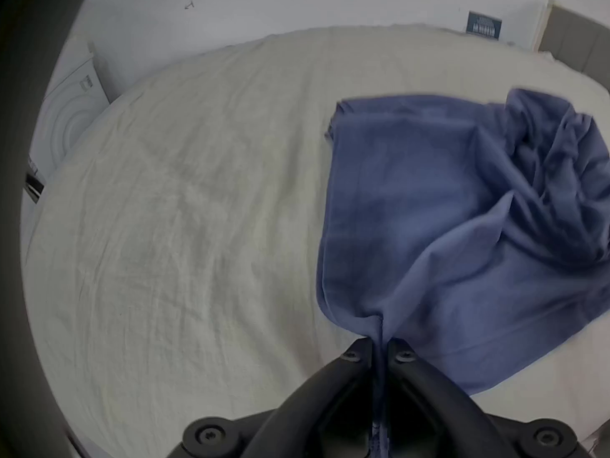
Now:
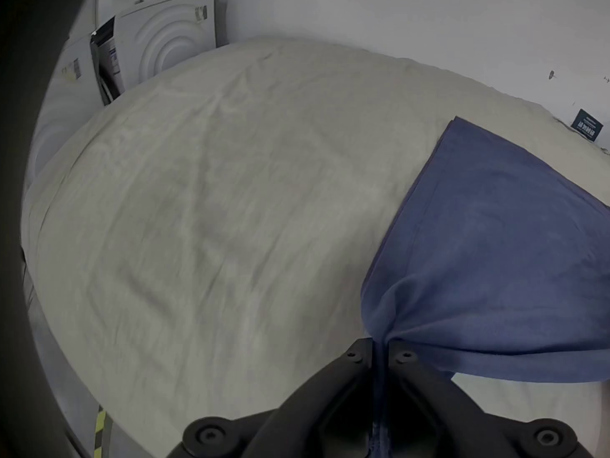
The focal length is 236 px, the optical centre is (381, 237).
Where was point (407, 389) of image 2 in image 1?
on the gripper
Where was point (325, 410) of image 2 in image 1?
on the gripper
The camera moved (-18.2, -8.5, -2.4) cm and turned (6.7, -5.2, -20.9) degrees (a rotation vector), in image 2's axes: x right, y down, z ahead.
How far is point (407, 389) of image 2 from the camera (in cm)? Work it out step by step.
Match in image 1: it moves with the camera, so can't triangulate
Estimated depth ≈ 7.0 cm
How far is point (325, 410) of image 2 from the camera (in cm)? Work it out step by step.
Match in image 1: it moves with the camera, so can't triangulate
Estimated depth ≈ 5.7 cm
